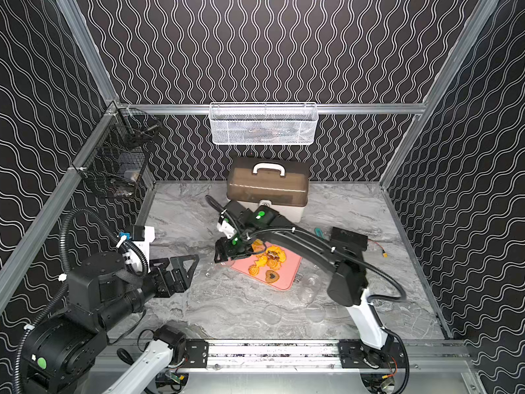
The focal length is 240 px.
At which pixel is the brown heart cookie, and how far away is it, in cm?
(270, 276), 90.9 cm
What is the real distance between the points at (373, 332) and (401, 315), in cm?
30.6
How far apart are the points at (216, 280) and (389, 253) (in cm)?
69.5
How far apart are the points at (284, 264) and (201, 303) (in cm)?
33.5
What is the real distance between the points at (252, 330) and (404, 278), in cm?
59.4
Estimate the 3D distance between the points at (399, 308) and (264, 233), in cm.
62.0
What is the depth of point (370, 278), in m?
0.915
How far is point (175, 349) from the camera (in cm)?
64.6
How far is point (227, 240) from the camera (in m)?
0.728
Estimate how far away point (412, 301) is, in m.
0.865
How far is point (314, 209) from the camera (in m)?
1.112
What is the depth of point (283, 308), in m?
0.848
